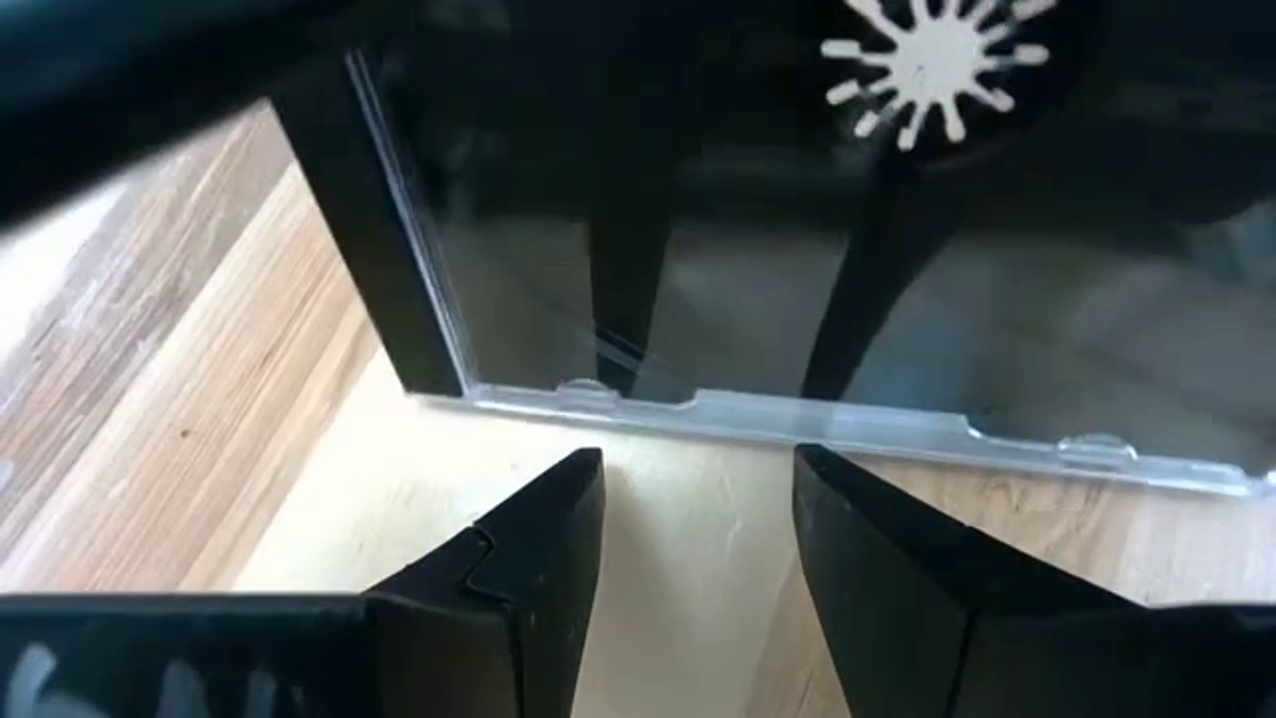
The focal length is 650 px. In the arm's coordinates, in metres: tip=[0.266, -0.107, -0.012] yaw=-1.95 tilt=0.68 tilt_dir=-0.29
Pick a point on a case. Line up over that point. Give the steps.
Case: pixel (862, 226)
Where the gripper would land: (702, 482)
Gap right in the picture ≈ 0.019 m
Gap up in the picture ≈ 0.023 m
Picture right, in the arm's axes = (cos(yaw), sin(yaw)) = (cos(-1.95), sin(-1.95)) = (-0.370, -0.929)
Picture up, in the arm's axes = (-sin(yaw), cos(yaw)) = (0.929, -0.370)
Move = gap right · picture right + gap up · picture up = 0.019 · (-0.370, -0.929) + 0.023 · (0.929, -0.370) = (0.014, -0.026) m
Target = tip + move = (0.266, -0.107) + (0.014, -0.026) = (0.280, -0.133) m
Length of the move = √(0.014² + (-0.026)²) = 0.030 m
Already lined up (within 0.02 m)? 0.030 ≥ 0.02, so no
